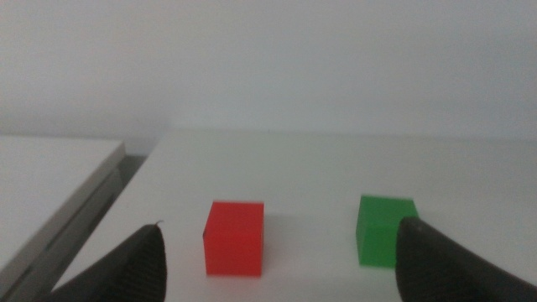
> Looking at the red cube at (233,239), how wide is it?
5.4 centimeters
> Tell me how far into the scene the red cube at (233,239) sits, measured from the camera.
34.6 centimeters
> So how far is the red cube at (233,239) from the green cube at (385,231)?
14.5 centimeters
